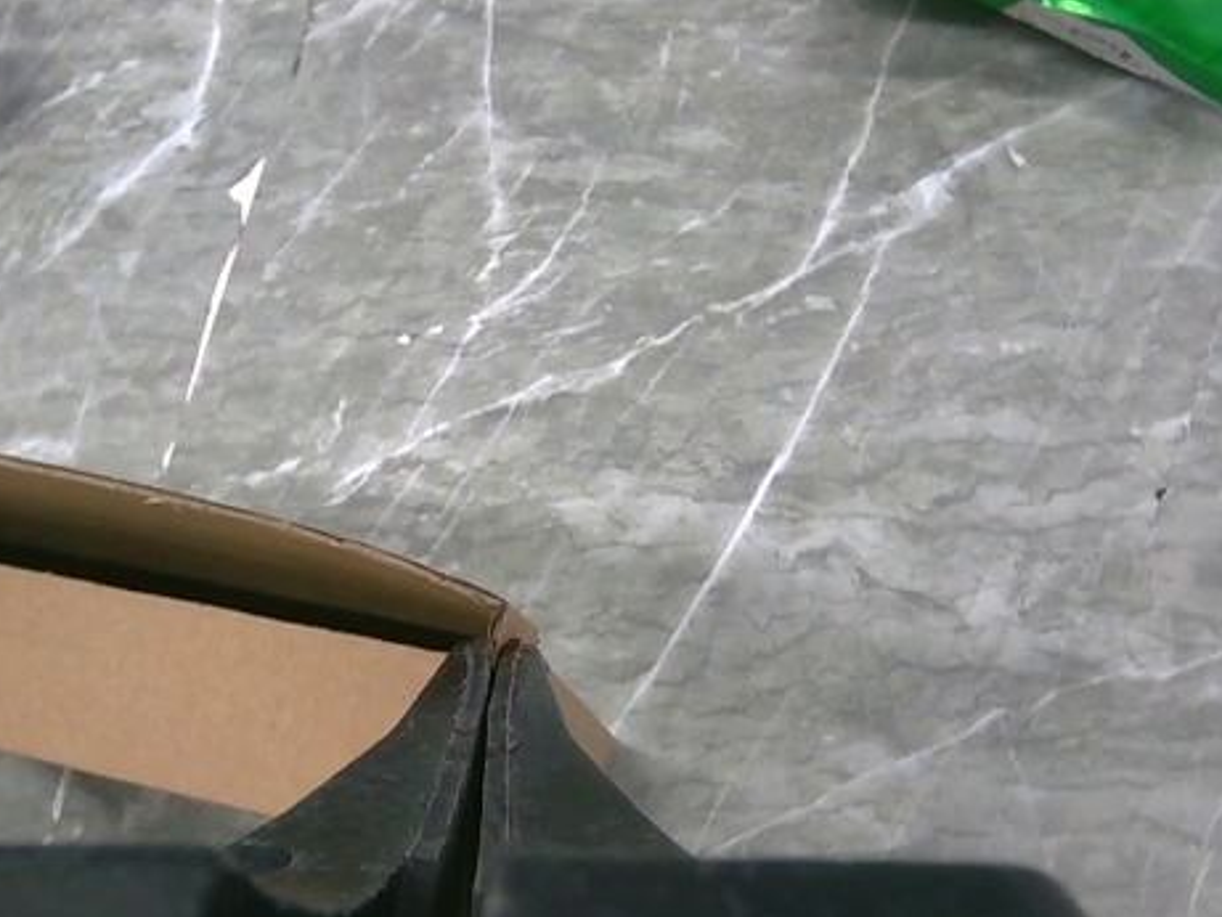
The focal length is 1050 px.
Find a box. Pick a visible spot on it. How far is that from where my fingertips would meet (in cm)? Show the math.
Where the fingertips would meet: at (491, 672), depth ≈ 14.9 cm
Box: at (64, 616), depth ≈ 17.0 cm
Ahead = object depth − fingertip depth = 17.0 − 14.9 = 2.1 cm
Right of the fingertips ≈ -7.1 cm
Down from the fingertips ≈ -0.6 cm
Distance = √(ahead² + right² + down²) = √(2.1² + (-7.1)² + (-0.6)²) = 7.4 cm
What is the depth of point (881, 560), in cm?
29.4
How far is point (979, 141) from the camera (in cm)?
33.9
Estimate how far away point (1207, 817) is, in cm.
26.0
